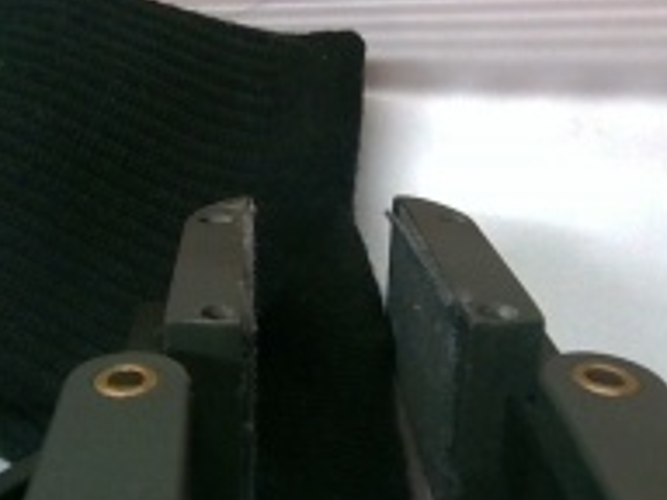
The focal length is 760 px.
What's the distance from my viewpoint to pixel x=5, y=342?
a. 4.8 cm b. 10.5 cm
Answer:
b. 10.5 cm
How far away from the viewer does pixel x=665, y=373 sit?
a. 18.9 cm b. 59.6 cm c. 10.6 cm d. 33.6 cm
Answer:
c. 10.6 cm
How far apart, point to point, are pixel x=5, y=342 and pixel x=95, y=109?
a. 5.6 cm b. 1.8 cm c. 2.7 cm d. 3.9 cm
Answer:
d. 3.9 cm
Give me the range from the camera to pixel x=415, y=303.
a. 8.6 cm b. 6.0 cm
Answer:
a. 8.6 cm
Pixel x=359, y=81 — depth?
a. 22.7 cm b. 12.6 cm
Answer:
b. 12.6 cm
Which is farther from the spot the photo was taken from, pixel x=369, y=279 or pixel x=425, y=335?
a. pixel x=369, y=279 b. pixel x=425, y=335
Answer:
a. pixel x=369, y=279
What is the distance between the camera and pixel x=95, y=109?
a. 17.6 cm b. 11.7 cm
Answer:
b. 11.7 cm
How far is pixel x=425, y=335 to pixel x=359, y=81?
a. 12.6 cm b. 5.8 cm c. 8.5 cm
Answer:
b. 5.8 cm
